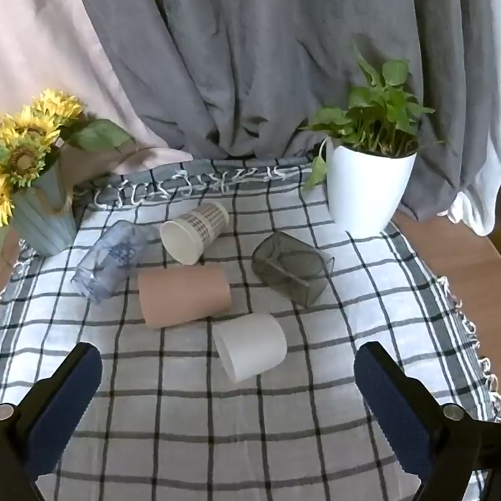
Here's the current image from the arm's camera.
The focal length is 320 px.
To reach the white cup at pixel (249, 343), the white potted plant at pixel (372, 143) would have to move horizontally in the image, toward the left.
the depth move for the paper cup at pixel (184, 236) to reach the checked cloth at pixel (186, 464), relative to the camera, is closer
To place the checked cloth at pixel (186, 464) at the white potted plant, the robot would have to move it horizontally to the right in the image.
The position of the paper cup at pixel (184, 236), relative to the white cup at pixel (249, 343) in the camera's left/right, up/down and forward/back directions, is 0.083 metres to the left, 0.114 metres up and 0.135 metres forward.
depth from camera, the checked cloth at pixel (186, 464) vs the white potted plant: closer
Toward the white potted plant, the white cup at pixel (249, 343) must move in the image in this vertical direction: up.
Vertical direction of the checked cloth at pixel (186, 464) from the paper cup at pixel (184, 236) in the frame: down
